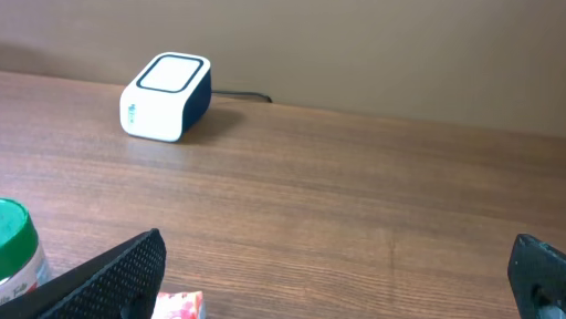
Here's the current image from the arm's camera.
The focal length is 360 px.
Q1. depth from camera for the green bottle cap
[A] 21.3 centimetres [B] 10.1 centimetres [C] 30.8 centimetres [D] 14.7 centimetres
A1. [A]

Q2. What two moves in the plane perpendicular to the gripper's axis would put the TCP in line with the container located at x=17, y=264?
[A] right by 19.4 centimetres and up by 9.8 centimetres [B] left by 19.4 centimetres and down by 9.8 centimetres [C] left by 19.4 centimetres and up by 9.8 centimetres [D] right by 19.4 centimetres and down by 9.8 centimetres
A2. [B]

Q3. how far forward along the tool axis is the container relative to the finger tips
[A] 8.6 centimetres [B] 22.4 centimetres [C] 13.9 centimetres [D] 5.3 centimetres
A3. [A]

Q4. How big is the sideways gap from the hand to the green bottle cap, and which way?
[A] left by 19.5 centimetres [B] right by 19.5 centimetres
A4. [A]

